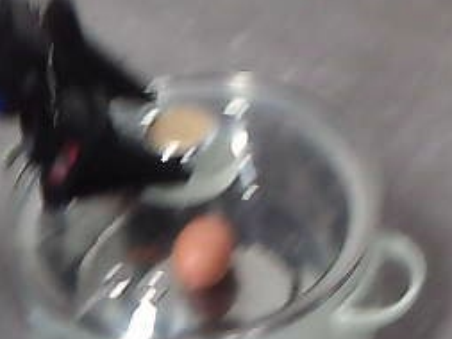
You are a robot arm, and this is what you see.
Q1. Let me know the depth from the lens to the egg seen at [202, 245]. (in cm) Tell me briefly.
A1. About 55.1 cm from the camera.

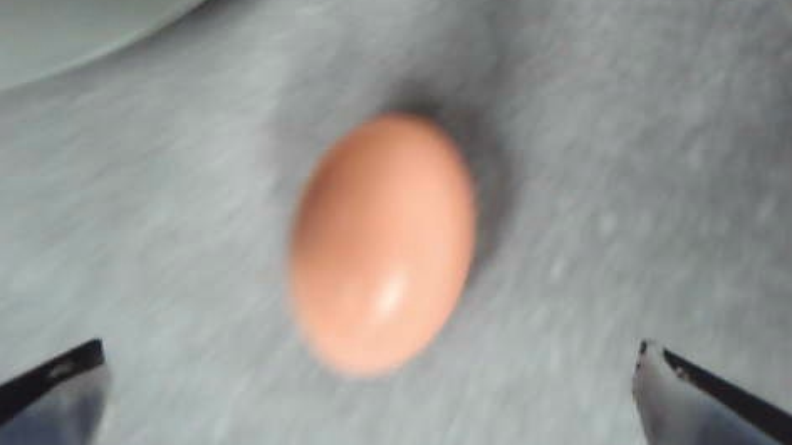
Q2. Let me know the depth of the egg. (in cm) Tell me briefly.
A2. About 16.7 cm from the camera.

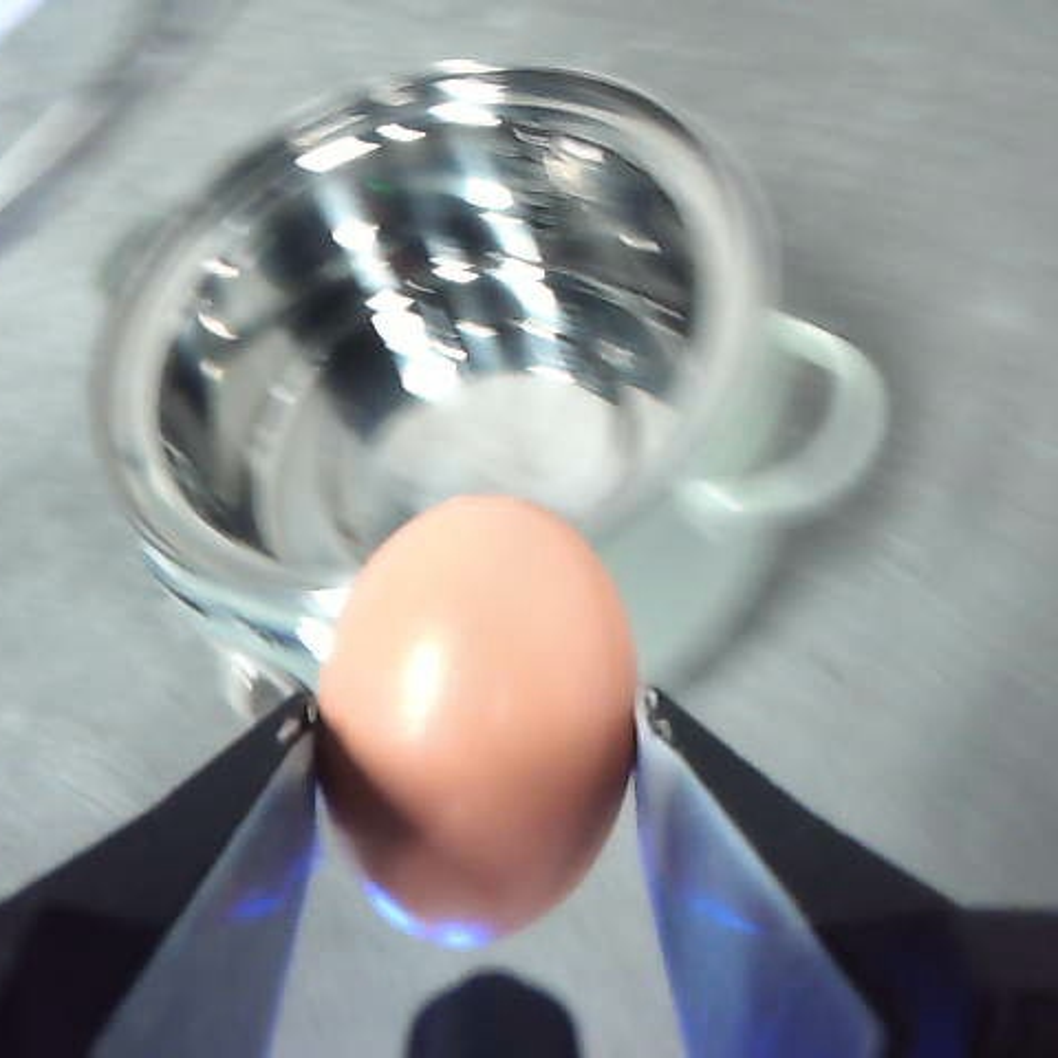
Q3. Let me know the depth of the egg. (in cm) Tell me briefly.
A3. About 11.0 cm from the camera.

